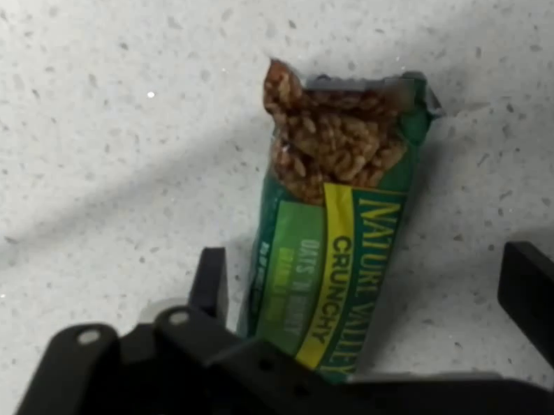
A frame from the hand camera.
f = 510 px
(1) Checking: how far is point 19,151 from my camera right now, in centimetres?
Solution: Looks like 15.9 centimetres.
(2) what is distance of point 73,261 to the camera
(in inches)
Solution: Approximately 6.8 inches.
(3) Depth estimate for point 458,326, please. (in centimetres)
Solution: It's about 18.1 centimetres away.
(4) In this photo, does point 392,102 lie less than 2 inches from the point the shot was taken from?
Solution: no
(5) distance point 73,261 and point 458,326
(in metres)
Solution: That's roughly 0.136 metres.
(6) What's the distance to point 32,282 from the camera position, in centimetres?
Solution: Looks like 17.5 centimetres.
